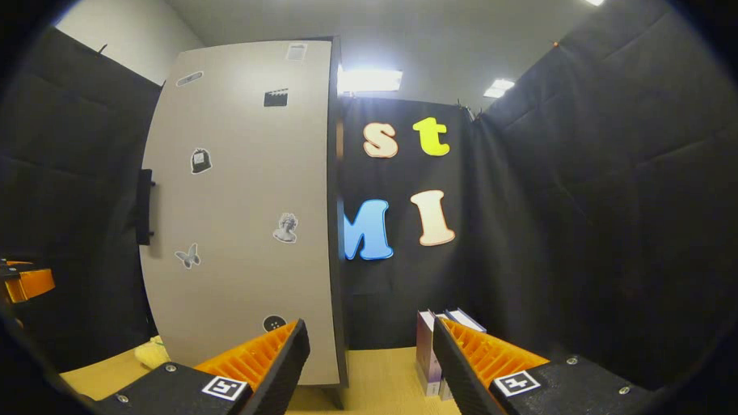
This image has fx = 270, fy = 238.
Distance from the spot at (442, 150) to the spot at (344, 399)?
1) 124 centimetres
2) 212 centimetres
=> 1
What's the straight distance from the spot at (493, 279) over to the spot at (478, 73)?
1) 574 centimetres
2) 272 centimetres
3) 61 centimetres
4) 129 centimetres
=> 2
Report the depth value at the spot at (452, 313).
1) 54 centimetres
2) 38 centimetres
=> 1
Can you see whether the spot at (478, 312) or the spot at (344, 399) is farther from the camera?
1) the spot at (344, 399)
2) the spot at (478, 312)
=> 2
